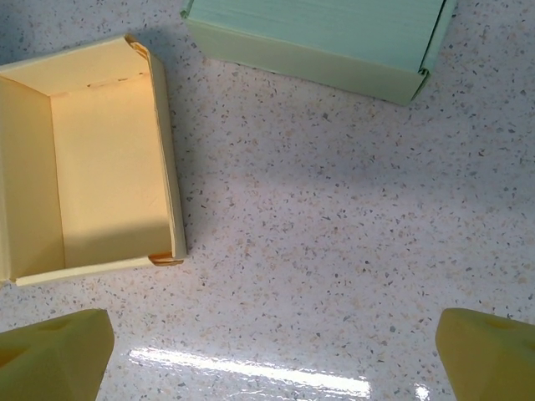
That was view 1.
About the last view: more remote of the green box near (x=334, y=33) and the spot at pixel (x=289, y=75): The spot at pixel (x=289, y=75).
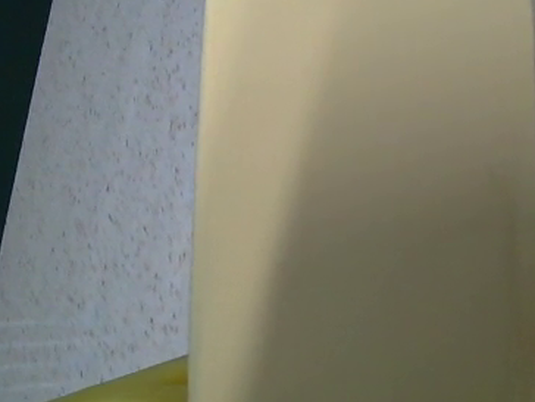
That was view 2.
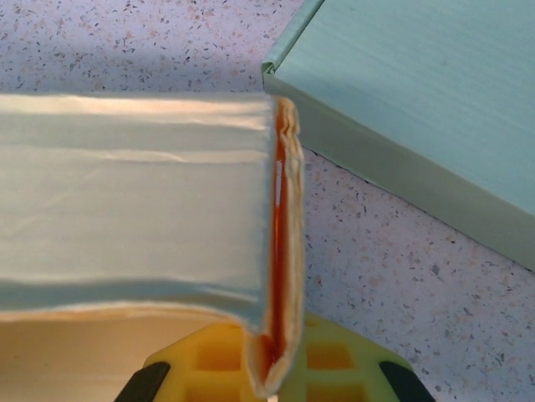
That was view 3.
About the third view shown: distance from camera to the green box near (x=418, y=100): 11.3 cm.
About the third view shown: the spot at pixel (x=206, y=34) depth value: 17.0 cm.
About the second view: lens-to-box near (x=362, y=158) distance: 6.2 cm.
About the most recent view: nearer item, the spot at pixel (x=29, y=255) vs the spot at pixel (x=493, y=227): The spot at pixel (x=29, y=255).
